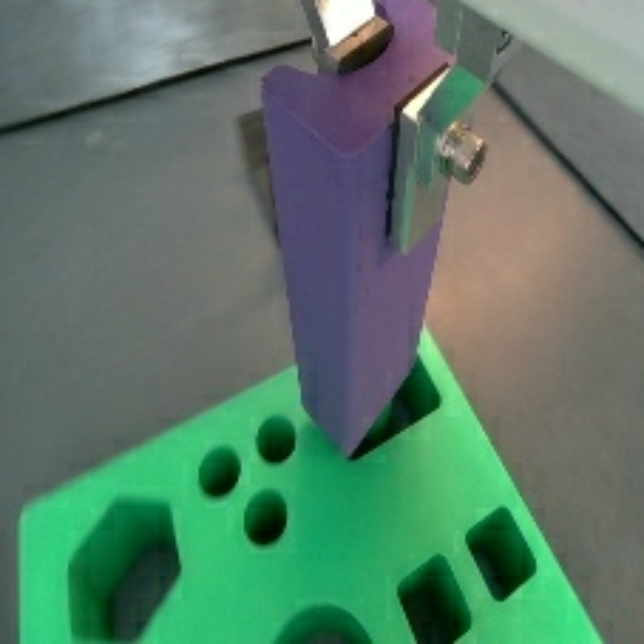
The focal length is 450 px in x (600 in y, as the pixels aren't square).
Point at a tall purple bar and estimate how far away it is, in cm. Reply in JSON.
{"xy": [356, 304], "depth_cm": 15.2}
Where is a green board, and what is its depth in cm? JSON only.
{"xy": [245, 523], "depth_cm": 22.0}
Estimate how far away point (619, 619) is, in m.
0.245
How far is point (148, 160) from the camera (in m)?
0.430
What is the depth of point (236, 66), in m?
0.520
